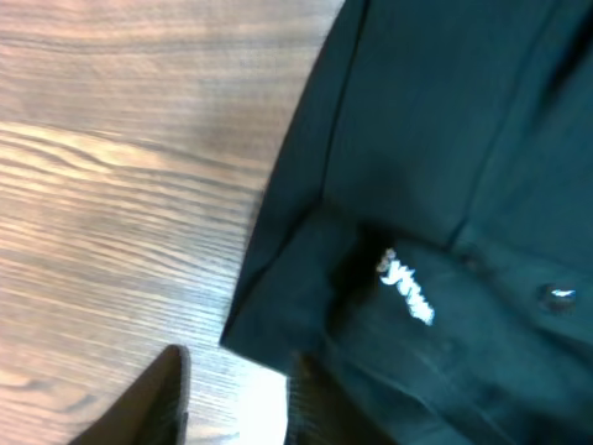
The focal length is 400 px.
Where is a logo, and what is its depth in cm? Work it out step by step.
Location: (400, 272)
Edges: (381, 258), (432, 315)
Size in the image = √((432 − 381)² + (315 − 258)²) = 76 px
Actual size ≈ 3.2 cm
Depth = focal length × actual size / size in the image = 400 × 3.2 / 76 = 16.8 cm
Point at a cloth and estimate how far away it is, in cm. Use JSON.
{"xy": [439, 272], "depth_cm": 16.4}
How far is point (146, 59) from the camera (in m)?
0.172
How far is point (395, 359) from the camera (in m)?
0.168
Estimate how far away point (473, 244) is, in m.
0.168
